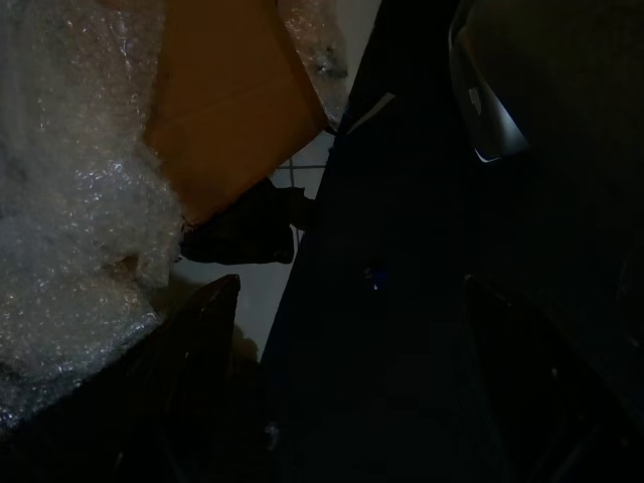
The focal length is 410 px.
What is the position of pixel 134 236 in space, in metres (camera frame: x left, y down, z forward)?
(0.131, -0.003, 0.285)

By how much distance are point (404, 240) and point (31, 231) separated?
0.494m

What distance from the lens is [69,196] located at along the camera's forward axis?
0.248 meters

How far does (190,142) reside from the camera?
0.325 m

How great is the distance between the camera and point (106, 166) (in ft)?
0.811

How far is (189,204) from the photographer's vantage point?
0.313 m

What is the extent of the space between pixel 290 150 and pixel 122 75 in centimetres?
22.6

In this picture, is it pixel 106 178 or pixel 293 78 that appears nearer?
pixel 106 178

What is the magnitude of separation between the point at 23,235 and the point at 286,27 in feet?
1.135

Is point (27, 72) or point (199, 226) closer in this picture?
point (27, 72)

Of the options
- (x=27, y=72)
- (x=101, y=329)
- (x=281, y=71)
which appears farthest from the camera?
(x=281, y=71)

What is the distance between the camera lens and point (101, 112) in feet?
0.778

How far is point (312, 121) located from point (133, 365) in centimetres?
44.6

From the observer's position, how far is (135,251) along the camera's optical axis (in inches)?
11.63

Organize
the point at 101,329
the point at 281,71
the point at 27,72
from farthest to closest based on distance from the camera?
the point at 281,71, the point at 101,329, the point at 27,72

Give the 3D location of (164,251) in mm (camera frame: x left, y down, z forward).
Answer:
(118, 7, 304)

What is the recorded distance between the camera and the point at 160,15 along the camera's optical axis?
232mm

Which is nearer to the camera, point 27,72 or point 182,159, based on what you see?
point 27,72

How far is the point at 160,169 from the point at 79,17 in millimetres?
98

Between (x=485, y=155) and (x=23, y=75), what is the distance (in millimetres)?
508

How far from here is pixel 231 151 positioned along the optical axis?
1.220 feet

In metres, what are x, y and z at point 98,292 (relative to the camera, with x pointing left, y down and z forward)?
(0.167, 0.038, 0.304)

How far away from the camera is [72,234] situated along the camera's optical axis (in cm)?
26.3
